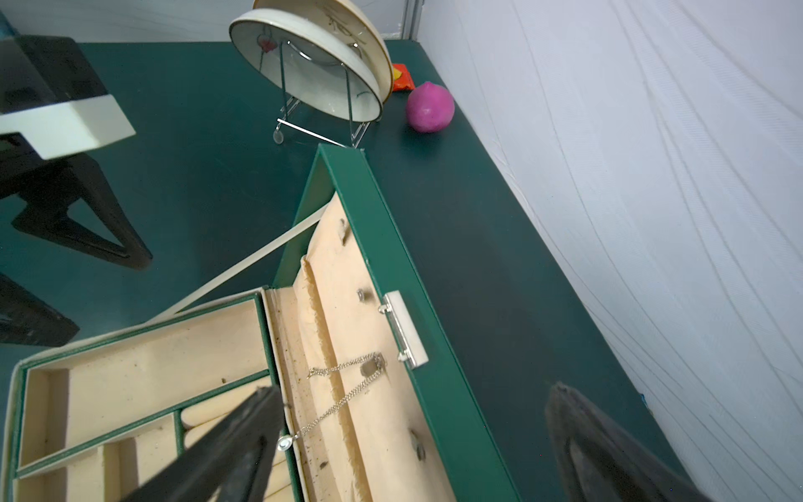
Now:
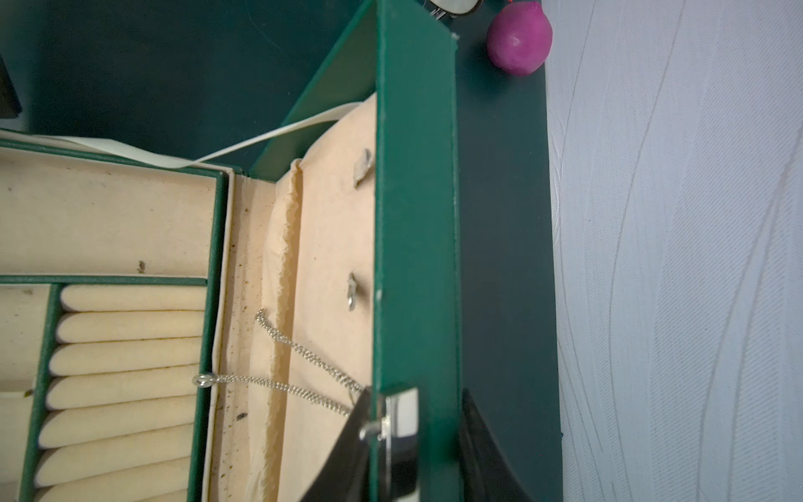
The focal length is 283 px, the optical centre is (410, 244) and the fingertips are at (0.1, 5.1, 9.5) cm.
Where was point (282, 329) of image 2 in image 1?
[330, 365]
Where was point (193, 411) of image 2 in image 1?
[287, 473]
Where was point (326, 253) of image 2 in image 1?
[340, 297]
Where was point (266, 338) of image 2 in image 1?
[322, 381]
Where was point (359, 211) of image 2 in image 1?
[350, 256]
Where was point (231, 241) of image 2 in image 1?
[275, 335]
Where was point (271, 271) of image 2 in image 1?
[309, 337]
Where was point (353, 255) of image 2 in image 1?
[356, 283]
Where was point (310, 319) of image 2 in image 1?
[345, 346]
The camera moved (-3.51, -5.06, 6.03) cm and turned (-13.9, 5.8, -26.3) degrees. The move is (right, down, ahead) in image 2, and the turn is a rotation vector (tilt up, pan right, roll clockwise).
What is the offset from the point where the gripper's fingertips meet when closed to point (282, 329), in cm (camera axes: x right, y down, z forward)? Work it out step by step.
In image 1: (330, 365)
Lens distortion: small
With the camera's turn undone = (330, 365) rotated by (13.9, -5.8, 26.3) degrees = (274, 243)
Shift in y = 243 − 329 = -86 px
Pixels from centre = 243 − 244 = -1 px
Depth = (focal length × move down − pixels from centre × move ahead) / shift = (283 × (-5.06) − (-1) × 6.03) / (-86) = (-1431.98 − (-6.03)) / (-86) = -1425.95 / (-86) = 16.6 cm
Right of the camera ≈ -7.6 cm
Down from the camera ≈ 4.6 cm
From the fingertips = (right, down, depth) − fingertips = (-7.6, 4.6, 16.6) − (0.1, 5.1, 9.5) = (-7.7, -0.5, 7.1) cm
Would closing now pinch that exact spot? no
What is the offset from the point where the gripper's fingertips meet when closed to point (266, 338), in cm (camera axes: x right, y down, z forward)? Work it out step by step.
In image 1: (322, 381)
Lens distortion: small
With the camera's turn undone = (322, 381) rotated by (13.9, -5.8, 26.3) degrees = (261, 253)
Shift in y = 253 − 338 = -85 px
Pixels from centre = 253 − 244 = 9 px
Depth = (focal length × move down − pixels from centre × move ahead) / shift = (283 × (-5.06) − 9 × 6.03) / (-85) = (-1431.98 − 54.27) / (-85) = -1486.25 / (-85) = 17.5 cm
Right of the camera ≈ -9.1 cm
Down from the camera ≈ 5.4 cm
From the fingertips = (right, down, depth) − fingertips = (-9.1, 5.4, 17.5) − (0.1, 5.1, 9.5) = (-9.2, 0.3, 8.0) cm
Would closing now pinch that exact spot? no
